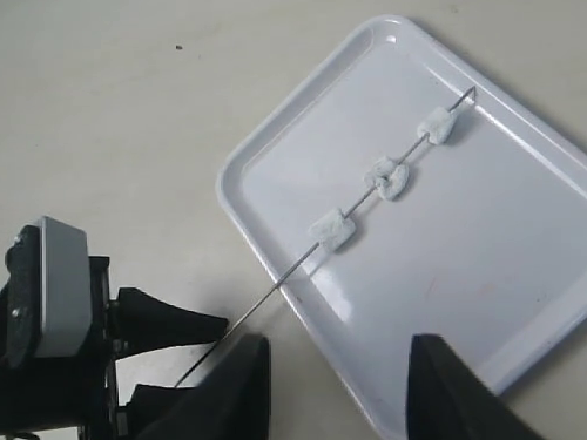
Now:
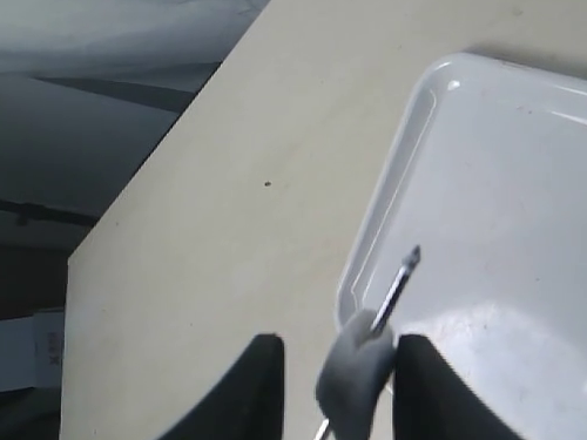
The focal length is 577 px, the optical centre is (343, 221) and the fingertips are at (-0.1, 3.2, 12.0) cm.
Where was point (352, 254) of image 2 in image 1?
[250, 137]
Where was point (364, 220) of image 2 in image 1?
[275, 114]
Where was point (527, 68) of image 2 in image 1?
[448, 51]
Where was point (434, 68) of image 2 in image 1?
[381, 20]
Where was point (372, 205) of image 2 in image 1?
[287, 105]
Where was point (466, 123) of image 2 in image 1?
[389, 72]
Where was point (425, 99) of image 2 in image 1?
[363, 40]
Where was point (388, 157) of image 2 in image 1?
[315, 72]
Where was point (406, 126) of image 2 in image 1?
[338, 55]
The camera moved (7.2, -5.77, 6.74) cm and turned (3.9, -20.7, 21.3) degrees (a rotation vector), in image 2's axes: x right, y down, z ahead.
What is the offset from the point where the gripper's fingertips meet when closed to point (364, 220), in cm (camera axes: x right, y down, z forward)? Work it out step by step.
Match in image 1: (275, 114)
Lens distortion: small
Without the rotation = (275, 114) rotated by (-3.9, 20.7, -21.3) degrees = (454, 146)
Parallax in x = 454 - 364 = 90 px
Pixels from centre = 454 - 343 = 111 px
Depth = (focal length * move right - pixels from centre * move ahead) / parallax = (577 * 7.2 - 111 * 6.74) / 90 = (4154.4 - 748.14) / 90 = 3406.26 / 90 = 37.8 cm
Right of the camera = (x - centre x) * depth / focal length = (364 - 343) * 37.8 / 577 = 1.4 cm
Down from the camera = (y - centre y) * depth / focal length = (220 - 221) * 37.8 / 577 = -0.1 cm
Offset = (right, down, depth) - fingertips = (1.4, -0.1, 37.8) - (-0.1, 3.2, 12.0) = (1.5, -3.3, 25.8) cm
Between the fingers? no
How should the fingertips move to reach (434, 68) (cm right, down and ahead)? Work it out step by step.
Match in image 1: (381, 20)
Lens distortion: small
Without the rotation = (381, 20) rotated by (-3.9, 20.7, -21.3) degrees = (521, 11)
Parallax in x = 521 - 434 = 87 px
Pixels from centre = 521 - 343 = 178 px
Depth = (focal length * move right - pixels from centre * move ahead) / parallax = (577 * 7.2 - 178 * 6.74) / 87 = (4154.4 - 1199.72) / 87 = 2954.68 / 87 = 34.0 cm
Right of the camera = (x - centre x) * depth / focal length = (434 - 343) * 34.0 / 577 = 5.4 cm
Down from the camera = (y - centre y) * depth / focal length = (68 - 221) * 34.0 / 577 = -9.0 cm
Offset = (right, down, depth) - fingertips = (5.4, -9.0, 34.0) - (-0.1, 3.2, 12.0) = (5.5, -12.2, 22.0) cm
Between the fingers? no
